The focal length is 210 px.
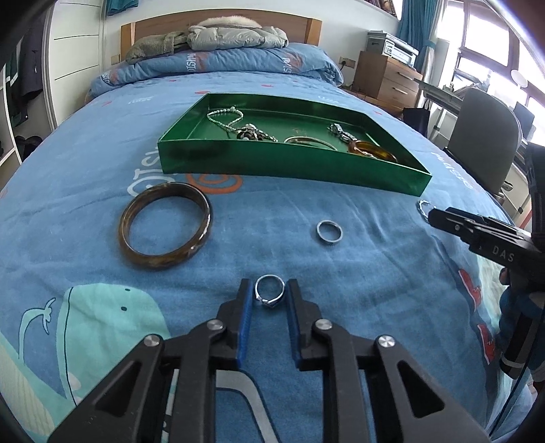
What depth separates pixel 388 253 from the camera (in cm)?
14.7

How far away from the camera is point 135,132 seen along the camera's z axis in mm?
250

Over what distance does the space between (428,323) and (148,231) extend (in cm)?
21.8

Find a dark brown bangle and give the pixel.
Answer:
[165,224]

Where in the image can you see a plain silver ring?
(328, 232)

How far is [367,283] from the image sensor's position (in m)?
0.13

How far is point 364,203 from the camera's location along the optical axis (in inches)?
7.13

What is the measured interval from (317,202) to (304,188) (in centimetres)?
2.0

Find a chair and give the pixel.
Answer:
(483, 136)

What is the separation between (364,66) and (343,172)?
1.95 meters

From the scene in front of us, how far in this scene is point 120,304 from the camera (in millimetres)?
100

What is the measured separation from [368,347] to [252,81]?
830 millimetres

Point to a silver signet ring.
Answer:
(270,292)

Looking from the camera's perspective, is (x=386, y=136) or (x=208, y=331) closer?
(x=208, y=331)

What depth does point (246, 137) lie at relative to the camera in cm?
20.8

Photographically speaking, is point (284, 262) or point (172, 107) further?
point (172, 107)

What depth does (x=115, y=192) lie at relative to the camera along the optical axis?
0.512 ft

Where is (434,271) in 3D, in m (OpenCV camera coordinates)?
(0.144, 0.036, 0.138)

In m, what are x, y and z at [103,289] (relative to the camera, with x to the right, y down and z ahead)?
(-0.110, 0.040, 0.102)

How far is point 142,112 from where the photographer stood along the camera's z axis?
0.32 meters

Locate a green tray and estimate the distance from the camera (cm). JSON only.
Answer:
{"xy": [286, 163], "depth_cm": 18.2}

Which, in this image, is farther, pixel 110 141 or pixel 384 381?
pixel 110 141
